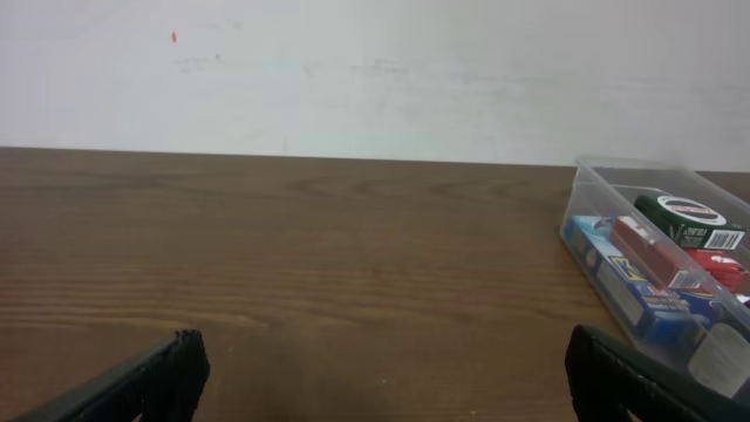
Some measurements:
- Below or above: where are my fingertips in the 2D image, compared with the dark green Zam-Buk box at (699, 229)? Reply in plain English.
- In the 2D image, the fingertips are below the dark green Zam-Buk box at (699, 229).
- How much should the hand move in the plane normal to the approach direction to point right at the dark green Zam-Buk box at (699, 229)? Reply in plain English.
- Go 28.5 cm to the right and 8.7 cm down.
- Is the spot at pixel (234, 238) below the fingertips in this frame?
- No.
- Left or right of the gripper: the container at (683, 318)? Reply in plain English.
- My answer: right.
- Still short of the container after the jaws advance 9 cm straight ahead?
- Yes.
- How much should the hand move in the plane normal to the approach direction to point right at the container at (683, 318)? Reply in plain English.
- Aligning the claw with the container at (683, 318) in gripper coordinates takes 25.0 cm to the right and 14.0 cm down.
